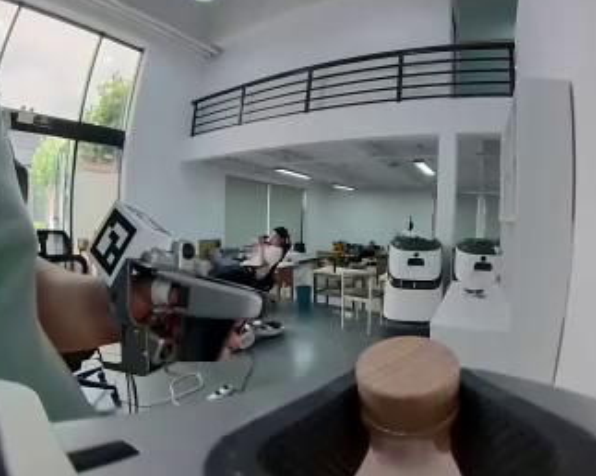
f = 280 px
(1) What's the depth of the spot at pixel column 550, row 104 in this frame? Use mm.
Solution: 778 millimeters
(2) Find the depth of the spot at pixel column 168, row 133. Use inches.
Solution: 245.5 inches
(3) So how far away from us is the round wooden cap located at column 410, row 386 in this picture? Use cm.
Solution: 8.1 centimeters
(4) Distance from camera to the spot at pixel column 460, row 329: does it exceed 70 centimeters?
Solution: Yep
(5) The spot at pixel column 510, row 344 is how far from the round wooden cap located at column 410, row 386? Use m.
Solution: 1.307 meters
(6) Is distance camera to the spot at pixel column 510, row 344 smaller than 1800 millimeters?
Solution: Yep
